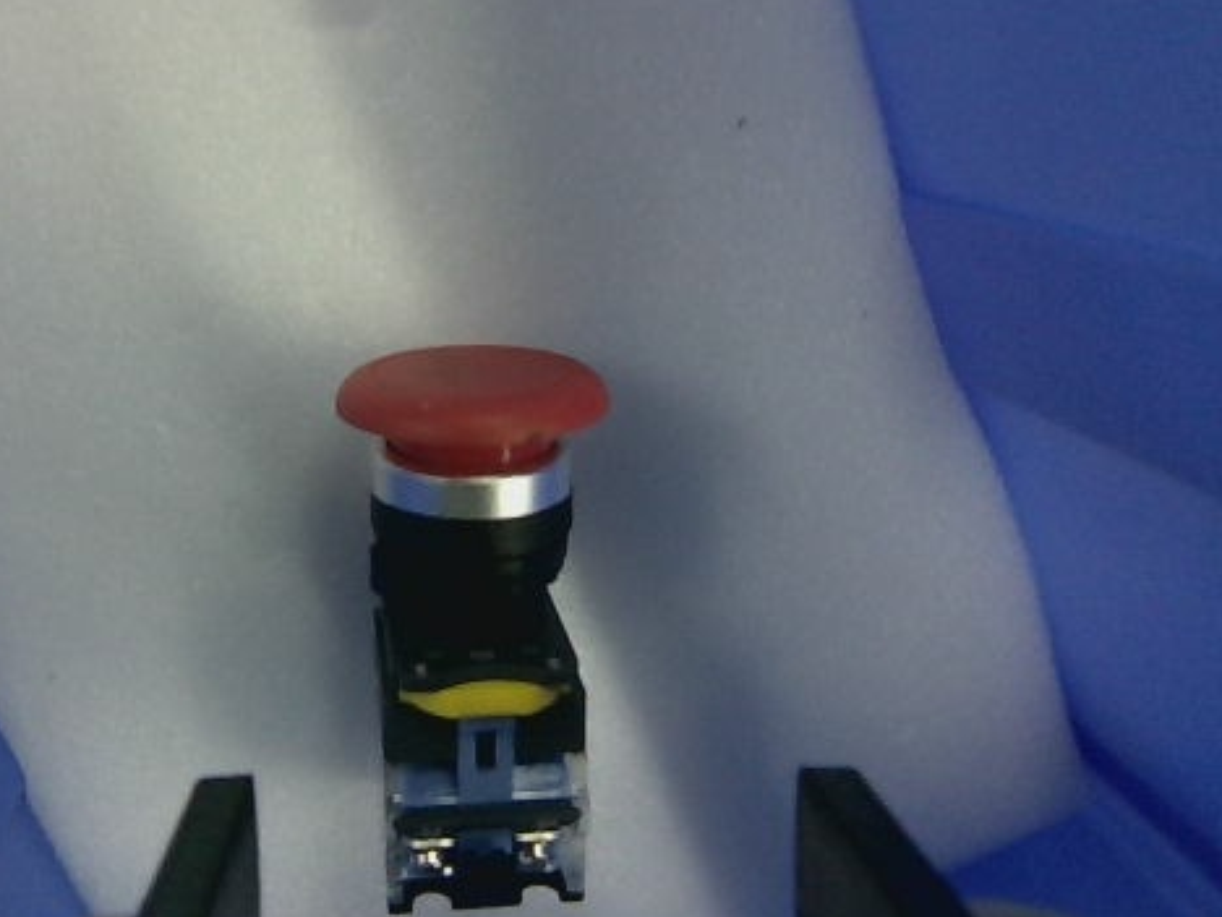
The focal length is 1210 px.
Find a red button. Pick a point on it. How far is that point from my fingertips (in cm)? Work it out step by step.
Where the fingertips would meet: at (522, 824), depth ≈ 16.0 cm
Red button: at (473, 544), depth ≈ 16.8 cm
Ahead = object depth − fingertip depth = 16.8 − 16.0 = 0.8 cm
Right of the fingertips ≈ -0.6 cm
Down from the fingertips ≈ -3.6 cm
Total distance = √(ahead² + right² + down²) = √(0.8² + (-0.6)² + (-3.6)²) = 3.7 cm
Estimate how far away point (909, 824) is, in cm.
22.0
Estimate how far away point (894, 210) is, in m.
0.19
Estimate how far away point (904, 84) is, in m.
0.18
